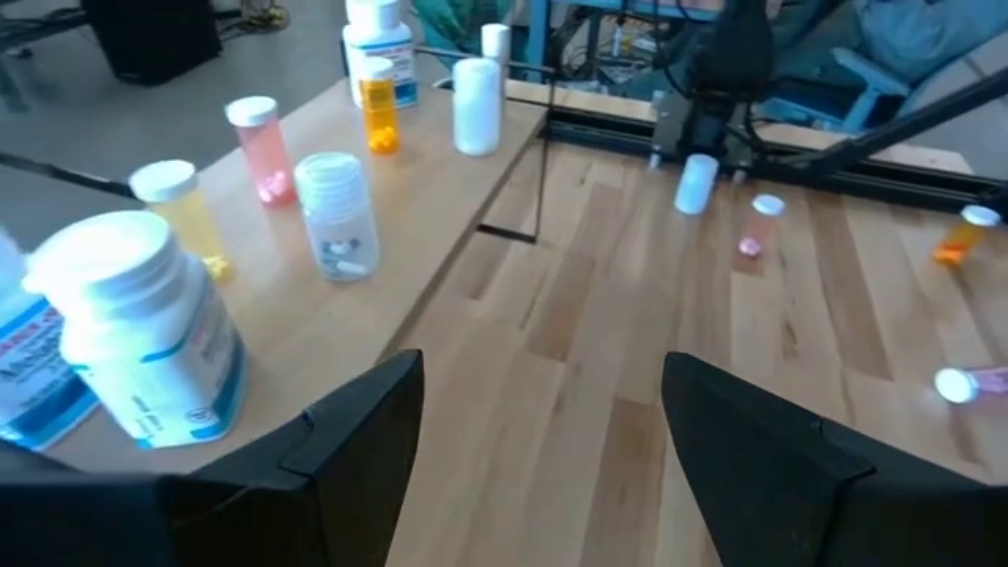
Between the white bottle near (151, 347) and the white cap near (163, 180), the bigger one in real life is the white bottle.
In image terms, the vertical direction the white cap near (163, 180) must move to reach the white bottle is down.
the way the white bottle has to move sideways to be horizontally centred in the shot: right.
